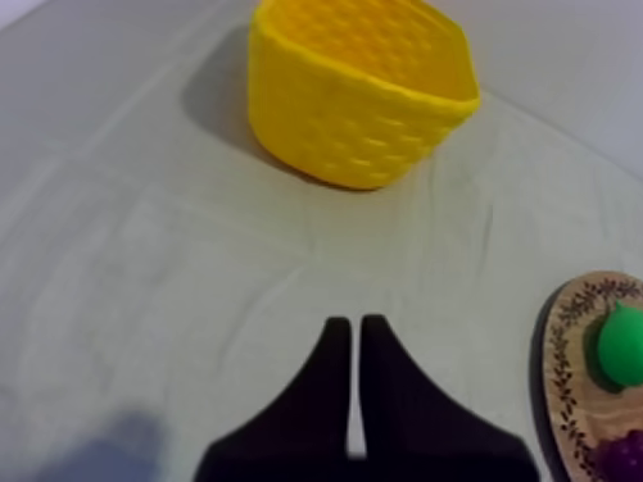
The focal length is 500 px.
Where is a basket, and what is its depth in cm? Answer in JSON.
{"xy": [362, 91], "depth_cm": 33.6}
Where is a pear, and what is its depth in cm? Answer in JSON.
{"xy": [630, 348], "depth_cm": 37.0}
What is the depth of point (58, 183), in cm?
33.2
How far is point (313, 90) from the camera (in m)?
0.346
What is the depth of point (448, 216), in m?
0.467
